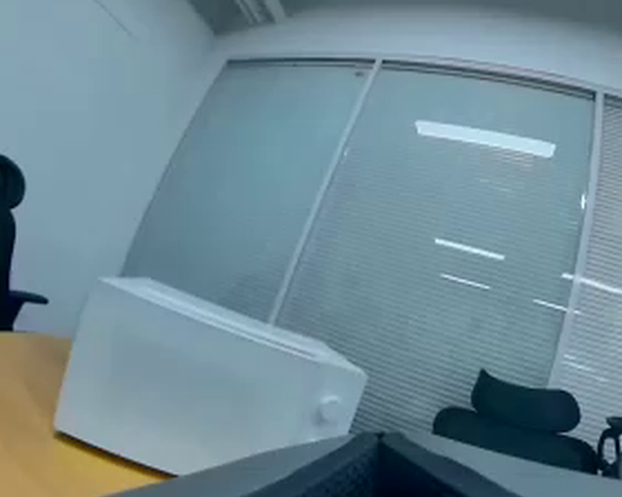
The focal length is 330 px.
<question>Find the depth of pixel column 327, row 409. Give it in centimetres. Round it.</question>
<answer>50 centimetres</answer>
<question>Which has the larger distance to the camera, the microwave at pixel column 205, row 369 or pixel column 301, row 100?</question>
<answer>pixel column 301, row 100</answer>
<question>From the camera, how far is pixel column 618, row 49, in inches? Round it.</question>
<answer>44 inches</answer>
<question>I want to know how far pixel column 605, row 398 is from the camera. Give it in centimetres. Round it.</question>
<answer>79 centimetres</answer>
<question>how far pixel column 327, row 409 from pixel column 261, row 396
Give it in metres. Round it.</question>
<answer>0.11 metres</answer>
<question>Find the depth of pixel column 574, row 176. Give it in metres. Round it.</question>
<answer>1.07 metres</answer>
